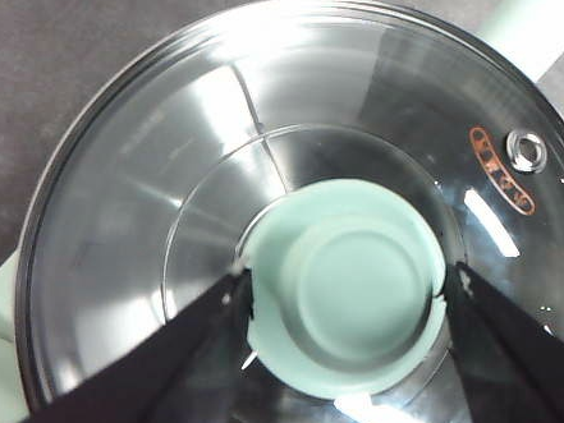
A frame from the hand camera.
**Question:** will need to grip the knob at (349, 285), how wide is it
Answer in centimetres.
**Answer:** 3.8 cm

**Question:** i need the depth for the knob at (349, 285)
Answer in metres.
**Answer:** 0.105 m

